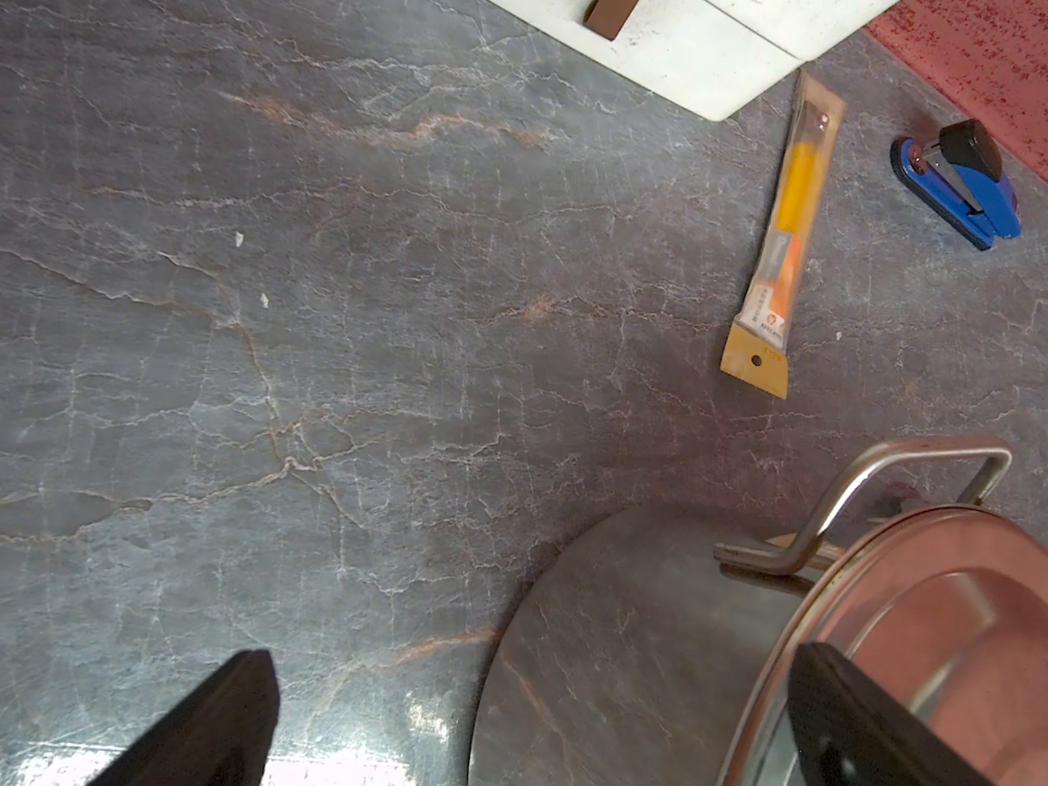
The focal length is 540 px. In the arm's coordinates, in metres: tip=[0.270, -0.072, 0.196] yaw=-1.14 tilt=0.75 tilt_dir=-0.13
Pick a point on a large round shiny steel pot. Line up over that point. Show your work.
Large round shiny steel pot: pixel (601, 681)
Going straight down, the gripper lands at: (363, 535)
Error right in the picture: about 0.081 m
Error up in the picture: about -0.048 m
Picture right, in the arm's axes = (cos(yaw), sin(yaw)) = (cos(-1.14), sin(-1.14)) = (0.418, -0.909)
Picture up, in the arm's axes = (-sin(yaw), cos(yaw)) = (0.909, 0.418)
Move = error right * picture right + error up * picture up = 0.081 * (0.418, -0.909) + (-0.048) * (0.909, 0.418) = (-0.010, -0.094) m
Goal = tip + move = (0.270, -0.072) + (-0.010, -0.094) = (0.260, -0.166) m
Distance to move = sqrt((-0.010)^2 + (-0.094)^2) = 0.095 m
Lined up to begin with (within 0.02 m)? 0.095 >= 0.02, so no
